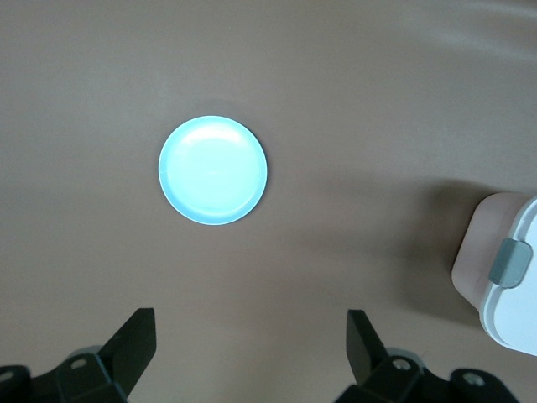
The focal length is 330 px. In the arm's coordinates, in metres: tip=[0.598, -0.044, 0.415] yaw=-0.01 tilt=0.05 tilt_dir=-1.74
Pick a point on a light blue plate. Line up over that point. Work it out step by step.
Light blue plate: pixel (213, 161)
Spot straight below the gripper: (267, 208)
Offset right in the picture ≈ -0.092 m
Offset up in the picture ≈ 0.084 m
Picture right, in the arm's axes = (cos(yaw), sin(yaw)) = (cos(-0.01), sin(-0.01)) = (1.000, -0.010)
Picture up, in the arm's axes = (-sin(yaw), cos(yaw)) = (0.010, 1.000)
Move = offset right × picture right + offset up × picture up = -0.092 × (1.000, -0.010) + 0.084 × (0.010, 1.000) = (-0.091, 0.085) m
Goal = tip + move = (0.598, -0.044) + (-0.091, 0.085) = (0.507, 0.041) m
Distance to move = √((-0.091)² + 0.085²) = 0.125 m
Lined up to begin with (within 0.02 m)? 0.125 ≥ 0.02, so no
